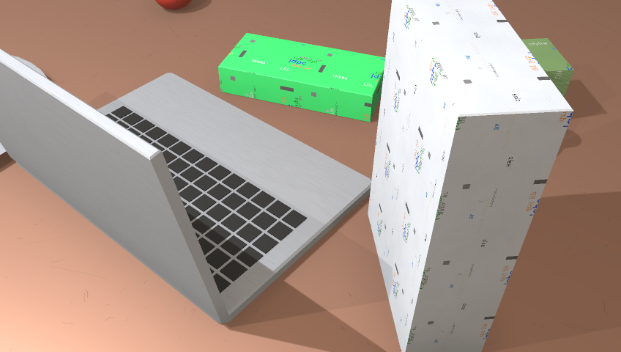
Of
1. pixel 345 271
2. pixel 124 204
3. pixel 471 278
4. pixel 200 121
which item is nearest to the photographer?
pixel 471 278

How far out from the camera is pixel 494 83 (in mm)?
306

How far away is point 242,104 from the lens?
67.3 cm

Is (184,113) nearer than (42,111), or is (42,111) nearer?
(42,111)

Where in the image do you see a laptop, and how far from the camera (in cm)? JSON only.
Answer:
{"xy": [214, 167], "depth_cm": 57.3}

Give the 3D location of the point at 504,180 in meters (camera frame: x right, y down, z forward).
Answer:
(0.105, 0.002, 0.318)

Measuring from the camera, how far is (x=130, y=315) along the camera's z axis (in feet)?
1.509

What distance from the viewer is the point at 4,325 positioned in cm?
45.2

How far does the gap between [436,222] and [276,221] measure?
21.3 cm

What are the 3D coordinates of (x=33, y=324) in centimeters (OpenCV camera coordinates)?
(-21.4, 11.4, 45.3)

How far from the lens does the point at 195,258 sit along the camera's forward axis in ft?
1.245

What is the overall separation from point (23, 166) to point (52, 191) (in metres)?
0.042

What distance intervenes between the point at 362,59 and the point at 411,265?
13.69 inches

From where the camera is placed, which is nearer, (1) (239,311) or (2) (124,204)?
(2) (124,204)

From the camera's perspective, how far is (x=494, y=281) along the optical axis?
379 mm

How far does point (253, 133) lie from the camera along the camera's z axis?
2.014 feet

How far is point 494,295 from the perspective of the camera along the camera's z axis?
390 mm

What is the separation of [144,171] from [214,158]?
257mm
